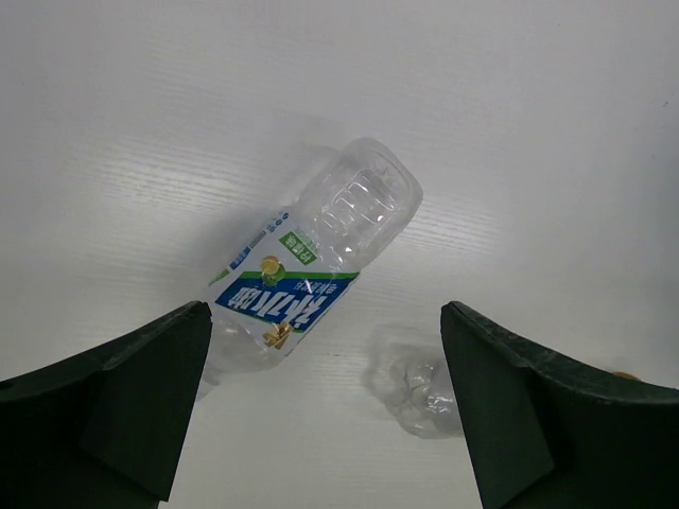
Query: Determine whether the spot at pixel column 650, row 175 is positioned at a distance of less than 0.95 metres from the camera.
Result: yes
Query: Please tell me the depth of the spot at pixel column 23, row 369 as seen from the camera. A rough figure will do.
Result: I'd estimate 0.26 metres.
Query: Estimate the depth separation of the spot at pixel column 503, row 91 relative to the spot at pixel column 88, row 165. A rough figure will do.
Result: Something like 0.07 metres.
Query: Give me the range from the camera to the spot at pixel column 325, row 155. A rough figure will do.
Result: Looks like 0.30 metres.
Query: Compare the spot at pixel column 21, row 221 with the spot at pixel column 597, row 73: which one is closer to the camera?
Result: It looks like the spot at pixel column 21, row 221 is nearer.
